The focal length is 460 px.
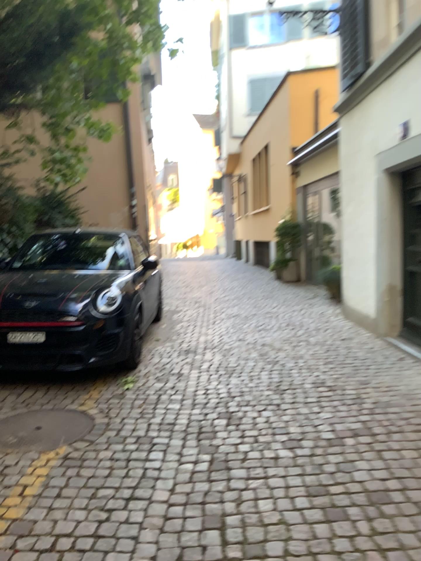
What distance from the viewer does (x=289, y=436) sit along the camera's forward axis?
2914 millimetres

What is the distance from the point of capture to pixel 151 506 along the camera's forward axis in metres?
2.27

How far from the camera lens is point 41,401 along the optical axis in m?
3.63

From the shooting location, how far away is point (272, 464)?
259 centimetres

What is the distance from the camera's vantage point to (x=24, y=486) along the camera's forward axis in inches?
95.3

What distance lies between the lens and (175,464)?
2645mm

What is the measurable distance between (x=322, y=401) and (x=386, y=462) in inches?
37.1

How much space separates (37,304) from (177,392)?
152 centimetres

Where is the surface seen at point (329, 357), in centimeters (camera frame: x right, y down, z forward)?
(117, 81, 454)

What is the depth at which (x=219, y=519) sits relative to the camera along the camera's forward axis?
2145mm

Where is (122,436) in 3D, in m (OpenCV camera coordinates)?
(-0.56, 1.05, 3.01)

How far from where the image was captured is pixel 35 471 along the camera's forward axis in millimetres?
2570

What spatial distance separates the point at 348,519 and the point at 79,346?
8.96ft

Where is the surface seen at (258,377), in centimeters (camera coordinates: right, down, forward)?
(43, 91, 411)

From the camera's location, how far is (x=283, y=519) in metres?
2.11

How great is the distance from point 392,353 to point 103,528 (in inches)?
133
